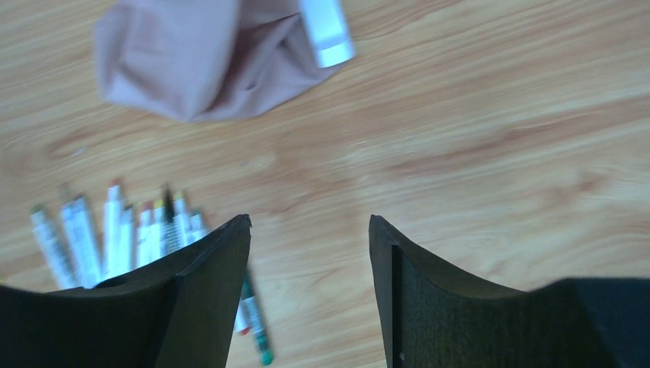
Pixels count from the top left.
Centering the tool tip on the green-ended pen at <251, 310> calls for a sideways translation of 5.4 centimeters to the left.
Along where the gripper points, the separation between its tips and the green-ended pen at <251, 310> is 1.6 centimeters.
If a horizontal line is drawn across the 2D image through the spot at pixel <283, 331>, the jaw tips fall above it.
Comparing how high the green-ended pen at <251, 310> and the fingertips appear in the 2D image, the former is lower.
